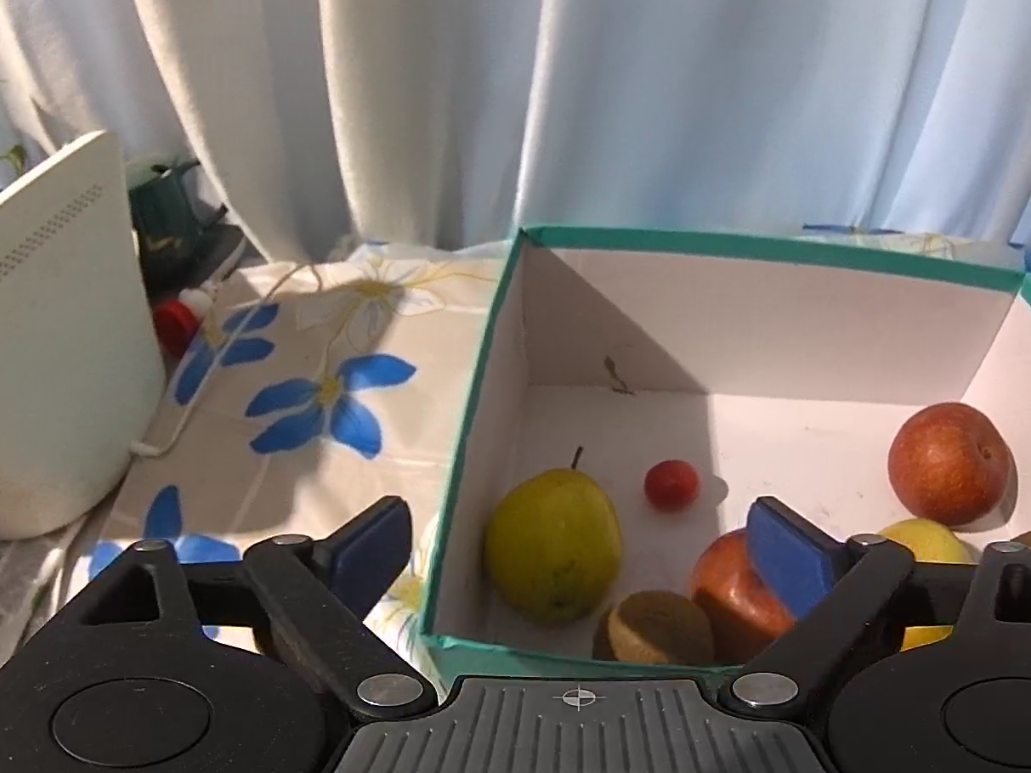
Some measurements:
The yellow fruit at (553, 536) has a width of 6.0 centimetres.
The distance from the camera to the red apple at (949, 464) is 26.6 centimetres.
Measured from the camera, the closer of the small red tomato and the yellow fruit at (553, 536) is the yellow fruit.
